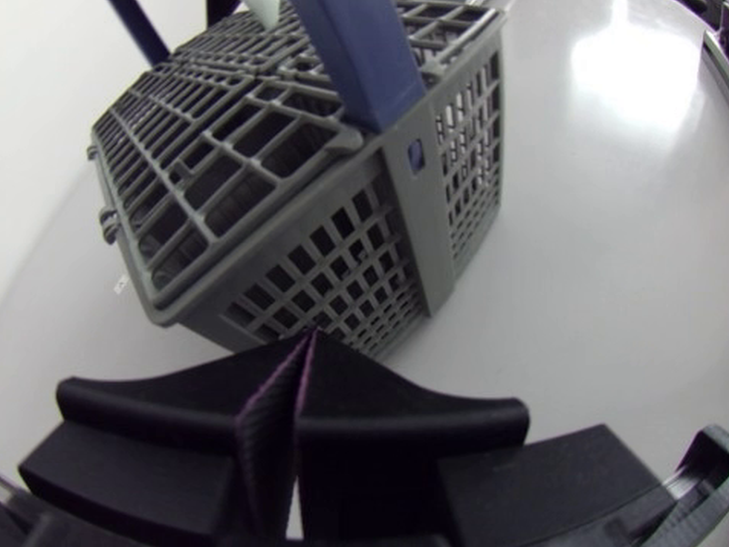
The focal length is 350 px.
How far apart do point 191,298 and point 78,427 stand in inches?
1.73

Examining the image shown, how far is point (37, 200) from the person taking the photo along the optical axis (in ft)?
1.293

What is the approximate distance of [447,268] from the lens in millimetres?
153

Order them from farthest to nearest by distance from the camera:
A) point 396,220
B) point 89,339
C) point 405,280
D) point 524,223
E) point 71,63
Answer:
point 71,63
point 89,339
point 524,223
point 405,280
point 396,220

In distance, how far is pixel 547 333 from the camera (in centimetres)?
15.3

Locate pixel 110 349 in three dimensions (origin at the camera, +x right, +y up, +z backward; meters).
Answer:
(-0.208, -0.068, -0.227)

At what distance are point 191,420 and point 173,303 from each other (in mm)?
48

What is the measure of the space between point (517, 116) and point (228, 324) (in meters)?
0.245

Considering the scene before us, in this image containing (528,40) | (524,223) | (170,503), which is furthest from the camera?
(528,40)

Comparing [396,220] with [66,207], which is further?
[66,207]

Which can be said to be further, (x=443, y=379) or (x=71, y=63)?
(x=71, y=63)

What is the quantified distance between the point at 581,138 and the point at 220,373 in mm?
259

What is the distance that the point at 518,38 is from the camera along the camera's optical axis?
281 millimetres

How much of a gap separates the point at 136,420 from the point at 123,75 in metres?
0.710

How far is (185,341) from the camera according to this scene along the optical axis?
0.210 metres

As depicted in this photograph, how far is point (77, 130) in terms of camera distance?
1.378 ft

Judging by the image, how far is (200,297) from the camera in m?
0.076

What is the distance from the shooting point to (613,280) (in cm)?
15.2

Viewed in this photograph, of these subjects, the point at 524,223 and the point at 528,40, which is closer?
the point at 524,223

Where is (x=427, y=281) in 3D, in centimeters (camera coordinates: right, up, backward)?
(2.6, -0.4, -14.3)

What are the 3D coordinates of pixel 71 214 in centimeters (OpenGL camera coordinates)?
(-45.6, 8.4, -39.2)

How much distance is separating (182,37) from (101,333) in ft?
2.089

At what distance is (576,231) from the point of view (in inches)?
6.77
